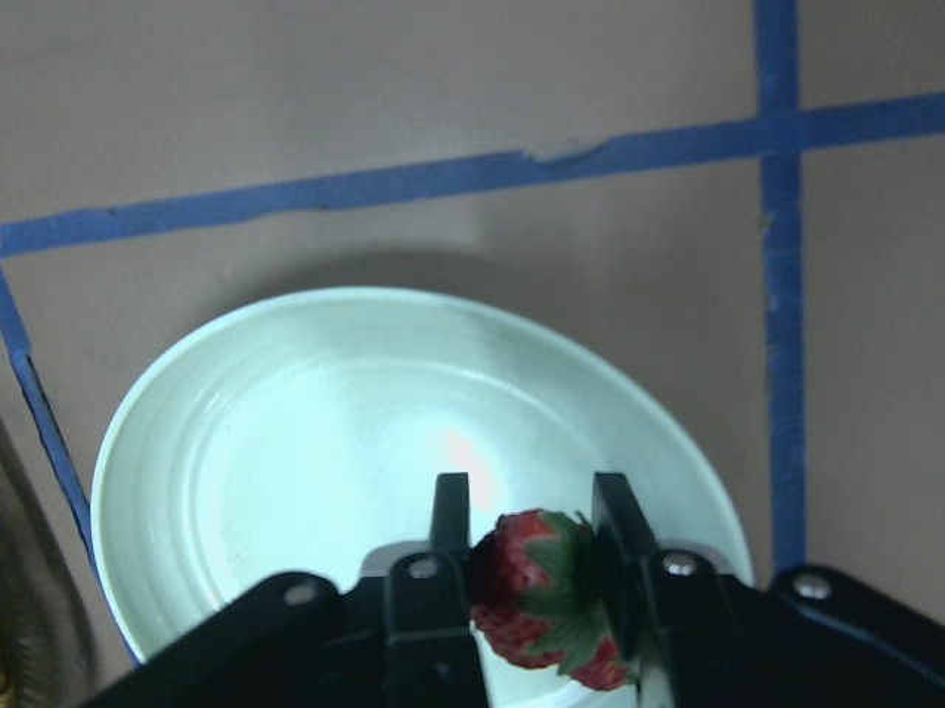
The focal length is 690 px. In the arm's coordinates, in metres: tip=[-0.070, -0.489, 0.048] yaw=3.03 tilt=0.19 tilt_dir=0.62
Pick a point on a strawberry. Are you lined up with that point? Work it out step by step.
Strawberry: pixel (536, 605)
Spot straight below the gripper: (533, 518)
Offset right in the image ≈ 0.003 m
Offset up in the image ≈ -0.004 m
Image right, in the arm's axes = (cos(yaw), sin(yaw)) = (cos(3.03), sin(3.03)) = (-0.994, 0.111)
Image up, in the arm's axes = (-sin(yaw), cos(yaw)) = (-0.111, -0.994)
Move = offset right × image right + offset up × image up = 0.003 × (-0.994, 0.111) + (-0.004) × (-0.111, -0.994) = (-0.003, 0.004) m
Goal = tip + move = (-0.070, -0.489) + (-0.003, 0.004) = (-0.073, -0.485) m
Length of the move = √((-0.003)² + 0.004²) = 0.005 m
Lined up (within 0.02 m)? 0.005 < 0.02, so yes
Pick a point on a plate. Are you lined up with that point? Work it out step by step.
Plate: pixel (284, 441)
Spot straight below the gripper: (533, 518)
Offset right in the image ≈ -0.081 m
Offset up in the image ≈ -0.006 m, after correcting for the viewing angle (in raw pixels, the point is above the landing spot)
Image right, in the arm's axes = (cos(yaw), sin(yaw)) = (cos(3.03), sin(3.03)) = (-0.994, 0.111)
Image up, in the arm's axes = (-sin(yaw), cos(yaw)) = (-0.111, -0.994)
Move = offset right × image right + offset up × image up = -0.081 × (-0.994, 0.111) + (-0.006) × (-0.111, -0.994) = (0.081, -0.003) m
Goal = tip + move = (-0.070, -0.489) + (0.081, -0.003) = (0.011, -0.492) m
Length of the move = √(0.081² + (-0.003)²) = 0.081 m
Lined up (within 0.02 m)? 0.081 ≥ 0.02, so no
